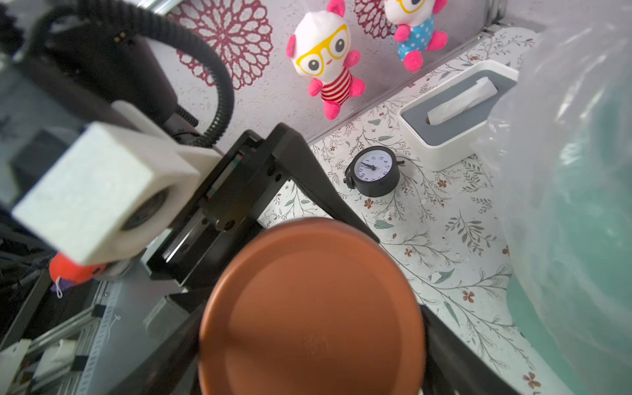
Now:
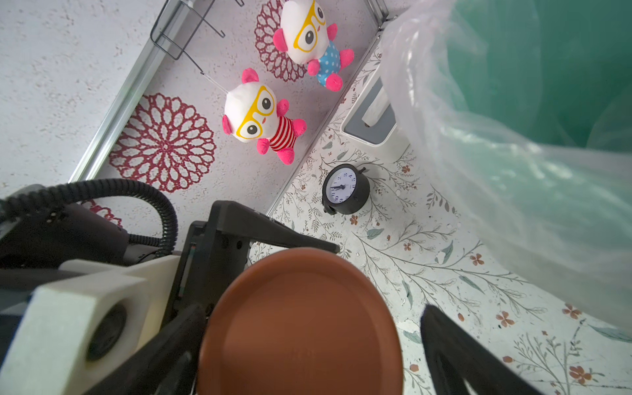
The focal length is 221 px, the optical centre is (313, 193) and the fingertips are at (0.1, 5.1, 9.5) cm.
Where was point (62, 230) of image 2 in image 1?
[122, 57]
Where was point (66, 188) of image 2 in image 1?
[147, 16]
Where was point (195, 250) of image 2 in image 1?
[240, 160]
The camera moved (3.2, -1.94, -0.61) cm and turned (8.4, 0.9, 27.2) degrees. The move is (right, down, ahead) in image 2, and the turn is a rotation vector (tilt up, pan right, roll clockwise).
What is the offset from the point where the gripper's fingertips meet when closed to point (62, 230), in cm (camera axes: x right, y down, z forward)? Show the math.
Match in image 1: (122, 57)
Lens distortion: small, but non-square pixels can throw off triangulation
Depth ≈ 12.8 cm
Right of the camera ≈ -14.6 cm
Down from the camera ≈ 2.0 cm
From the fingertips = (right, down, depth) - fingertips = (-14.6, 2.0, 12.8) - (0.1, 5.1, 9.5) = (-14.7, -3.1, 3.3) cm
Between the fingers? no
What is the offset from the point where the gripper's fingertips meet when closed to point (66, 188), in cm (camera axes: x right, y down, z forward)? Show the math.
Match in image 1: (147, 16)
Lens distortion: small, but non-square pixels can throw off triangulation
Depth ≈ 11.3 cm
Right of the camera = (x - centre x) × depth / focal length = (66 - 313) × 11.3 / 221 = -12.6 cm
Down from the camera = (y - centre y) × depth / focal length = (188 - 193) × 11.3 / 221 = -0.3 cm
From the fingertips = (right, down, depth) - fingertips = (-12.6, -0.3, 11.3) - (0.1, 5.1, 9.5) = (-12.7, -5.4, 1.8) cm
Between the fingers? no
